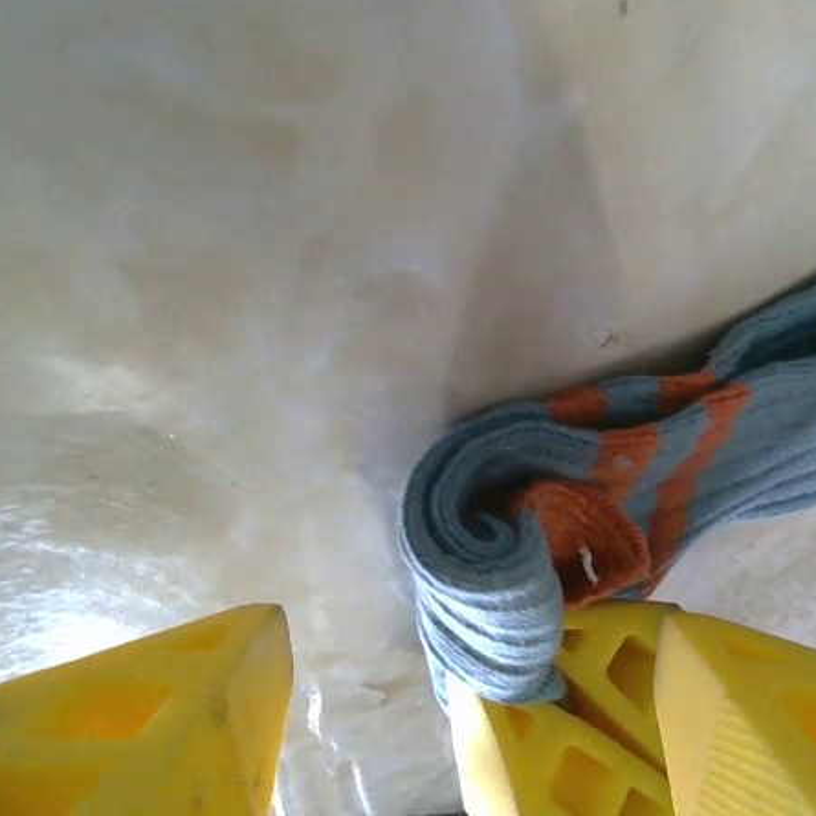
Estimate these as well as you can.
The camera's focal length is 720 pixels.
From this vantage point, how far off is the blue-grey sock located at x=490, y=569? No need to be exact. Answer in a sentence. -> I'd estimate 4 inches.
